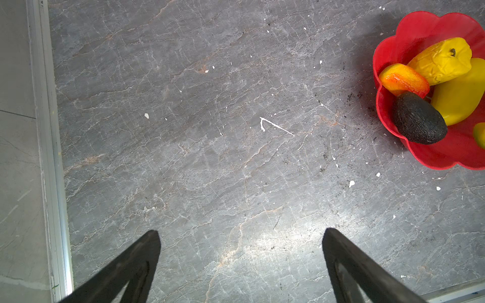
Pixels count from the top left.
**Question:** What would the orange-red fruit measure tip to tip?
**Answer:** Somewhere around 76 millimeters.

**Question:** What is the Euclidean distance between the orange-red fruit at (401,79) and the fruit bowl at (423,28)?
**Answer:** It comes to 115 millimeters.

